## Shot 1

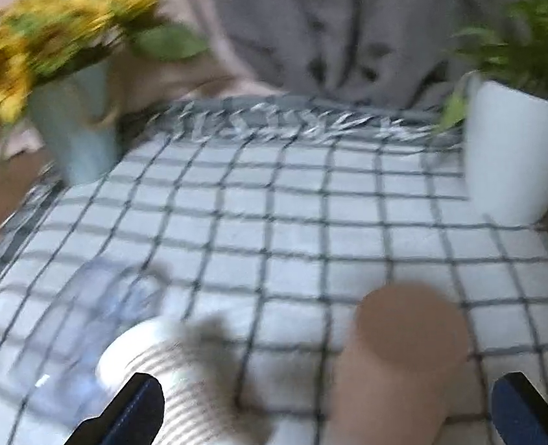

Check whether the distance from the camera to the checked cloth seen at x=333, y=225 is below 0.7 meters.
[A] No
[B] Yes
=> [B]
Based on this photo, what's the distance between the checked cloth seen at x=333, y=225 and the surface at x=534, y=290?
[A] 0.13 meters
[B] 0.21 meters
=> [B]
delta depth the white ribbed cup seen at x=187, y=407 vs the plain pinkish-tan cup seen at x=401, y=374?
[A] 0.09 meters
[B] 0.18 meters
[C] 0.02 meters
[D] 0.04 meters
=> [D]
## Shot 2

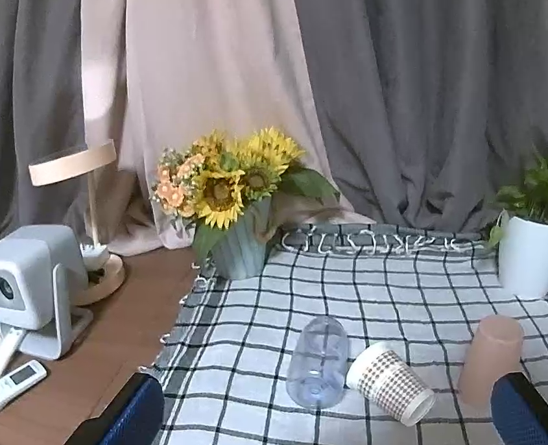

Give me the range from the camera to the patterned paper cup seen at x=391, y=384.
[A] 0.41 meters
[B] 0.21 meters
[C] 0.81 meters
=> [A]
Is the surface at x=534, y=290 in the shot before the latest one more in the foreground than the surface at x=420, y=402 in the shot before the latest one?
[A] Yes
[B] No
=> [B]
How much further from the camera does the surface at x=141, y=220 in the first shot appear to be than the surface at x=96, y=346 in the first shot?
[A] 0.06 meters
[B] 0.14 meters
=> [B]
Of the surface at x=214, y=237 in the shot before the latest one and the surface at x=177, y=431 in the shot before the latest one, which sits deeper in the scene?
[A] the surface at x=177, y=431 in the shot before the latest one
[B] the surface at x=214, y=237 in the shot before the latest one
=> [B]
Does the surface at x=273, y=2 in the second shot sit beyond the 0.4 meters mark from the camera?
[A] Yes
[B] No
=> [A]
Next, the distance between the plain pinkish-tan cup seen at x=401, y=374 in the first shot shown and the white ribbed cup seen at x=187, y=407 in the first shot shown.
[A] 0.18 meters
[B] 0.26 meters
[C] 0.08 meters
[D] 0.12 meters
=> [D]
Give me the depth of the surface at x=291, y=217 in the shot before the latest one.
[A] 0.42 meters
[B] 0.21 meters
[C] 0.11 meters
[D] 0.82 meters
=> [A]
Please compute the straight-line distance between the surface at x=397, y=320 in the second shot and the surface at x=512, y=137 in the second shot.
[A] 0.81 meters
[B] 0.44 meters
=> [B]
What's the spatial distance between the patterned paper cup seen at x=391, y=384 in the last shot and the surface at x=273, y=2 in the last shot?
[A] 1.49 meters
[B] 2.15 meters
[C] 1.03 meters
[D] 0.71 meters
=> [D]
